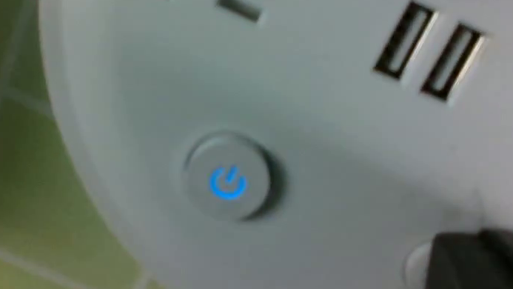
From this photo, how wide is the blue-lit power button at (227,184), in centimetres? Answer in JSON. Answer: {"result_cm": 1.5}
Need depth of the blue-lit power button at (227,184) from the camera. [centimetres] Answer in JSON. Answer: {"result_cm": 11.8}
